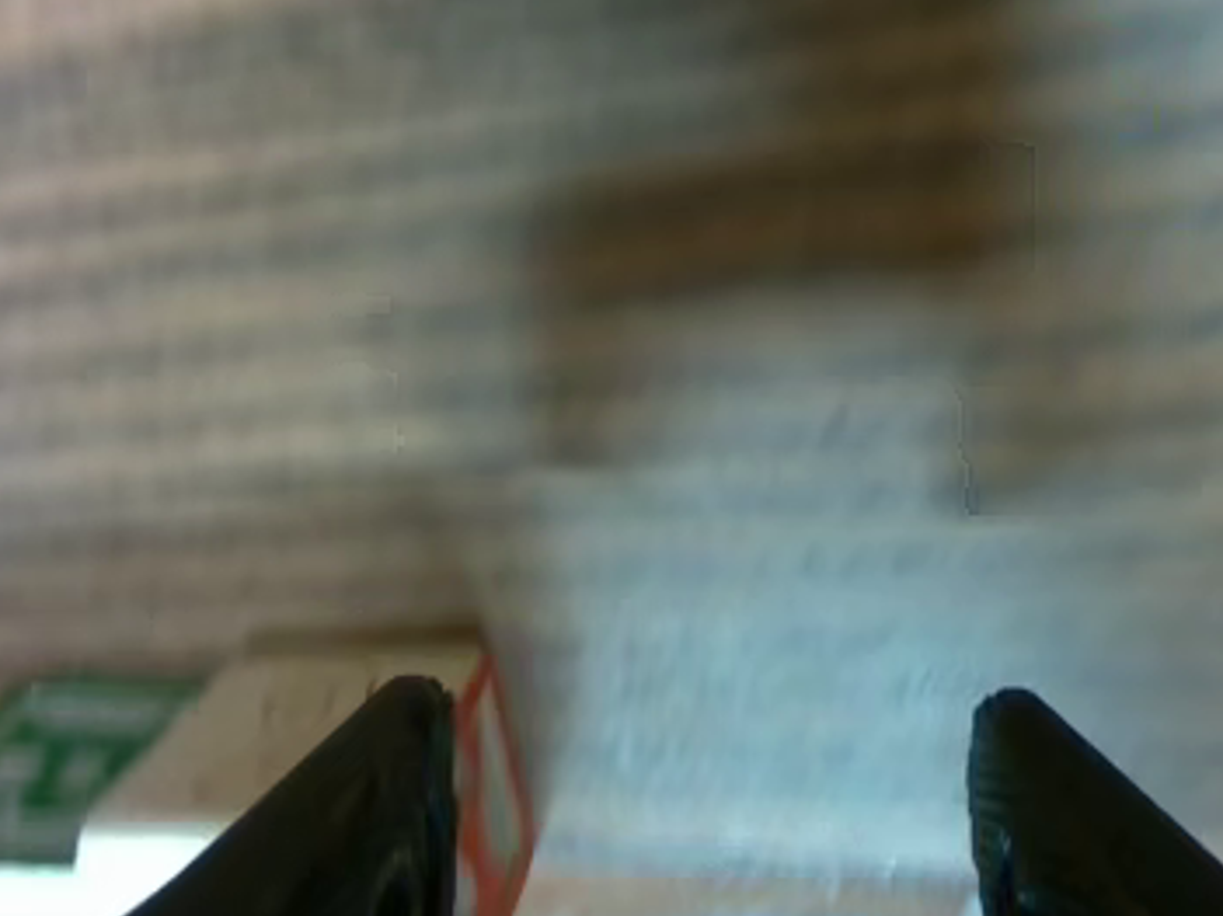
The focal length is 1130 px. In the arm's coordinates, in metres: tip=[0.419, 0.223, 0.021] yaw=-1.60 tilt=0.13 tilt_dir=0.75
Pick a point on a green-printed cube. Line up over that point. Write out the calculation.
Green-printed cube: pixel (43, 747)
Where the gripper would land: (768, 585)
Gap right in the image ≈ -0.077 m
Gap up in the image ≈ -0.018 m
Image right, in the arm's axes = (cos(yaw), sin(yaw)) = (cos(-1.60), sin(-1.60)) = (-0.029, -1.000)
Image up, in the arm's axes = (-sin(yaw), cos(yaw)) = (1.000, -0.029)
Move = gap right · image right + gap up · image up = -0.077 · (-0.029, -1.000) + (-0.018) · (1.000, -0.029) = (-0.016, 0.078) m
Goal = tip + move = (0.419, 0.223) + (-0.016, 0.078) = (0.403, 0.301) m
Length of the move = √((-0.016)² + 0.078²) = 0.080 m
Already lined up (within 0.02 m)? 0.080 ≥ 0.02, so no
